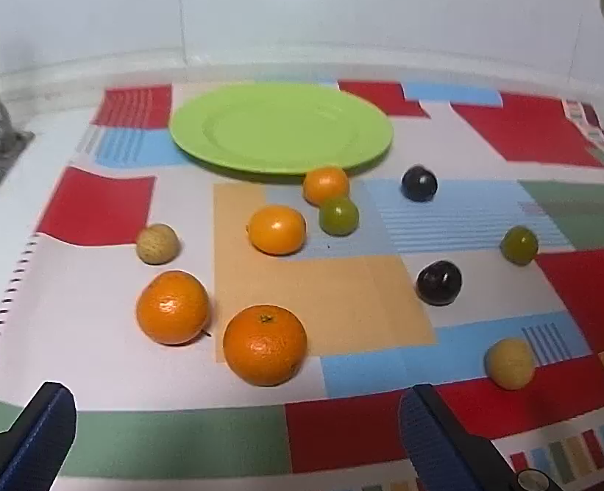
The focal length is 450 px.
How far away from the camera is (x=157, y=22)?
1.561ft

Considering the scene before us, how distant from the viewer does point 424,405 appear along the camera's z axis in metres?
0.097

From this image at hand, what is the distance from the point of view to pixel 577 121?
575 mm

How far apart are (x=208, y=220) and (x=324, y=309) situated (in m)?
0.116

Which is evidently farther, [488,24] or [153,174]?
[488,24]

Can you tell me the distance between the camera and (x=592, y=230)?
0.357m

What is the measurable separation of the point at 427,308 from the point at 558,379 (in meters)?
0.095

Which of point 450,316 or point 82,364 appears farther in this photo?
point 450,316

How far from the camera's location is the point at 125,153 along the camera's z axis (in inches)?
15.70

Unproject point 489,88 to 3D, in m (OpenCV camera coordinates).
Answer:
(0.270, -0.220, 0.575)

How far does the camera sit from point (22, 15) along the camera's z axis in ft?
1.394

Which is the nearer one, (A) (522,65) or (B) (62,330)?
(B) (62,330)

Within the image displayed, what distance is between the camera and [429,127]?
48.7 centimetres

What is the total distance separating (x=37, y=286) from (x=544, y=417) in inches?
12.16

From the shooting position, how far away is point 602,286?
0.976 ft

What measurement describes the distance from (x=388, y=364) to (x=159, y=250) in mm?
154

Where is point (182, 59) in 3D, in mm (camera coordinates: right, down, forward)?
(-141, -231, 510)
